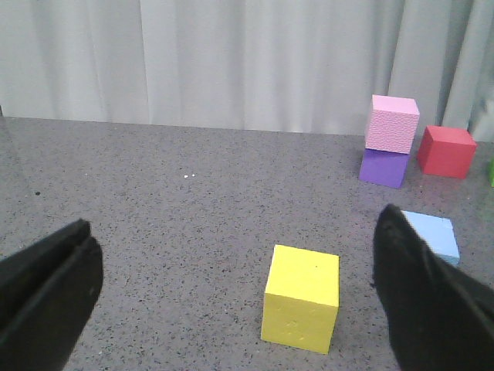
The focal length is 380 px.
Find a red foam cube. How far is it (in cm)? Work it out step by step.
Location: (446, 151)
Opposite edges: (443, 176), (450, 126)
Size in the image = √((450 − 443)² + (176 − 126)²) = 50 px
True size ≈ 8.2 cm
Depth = focal length × true size ÷ size in the image = 380 × 8.2 ÷ 50 = 62.3 cm
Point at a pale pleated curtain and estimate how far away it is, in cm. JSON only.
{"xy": [231, 62], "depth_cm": 67.7}
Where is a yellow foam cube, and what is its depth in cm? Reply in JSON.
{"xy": [301, 308], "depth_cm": 31.1}
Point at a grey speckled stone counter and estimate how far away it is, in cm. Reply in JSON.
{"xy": [193, 201], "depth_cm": 52.5}
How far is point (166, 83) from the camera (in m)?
0.700
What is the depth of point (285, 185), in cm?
56.6
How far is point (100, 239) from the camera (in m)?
0.450
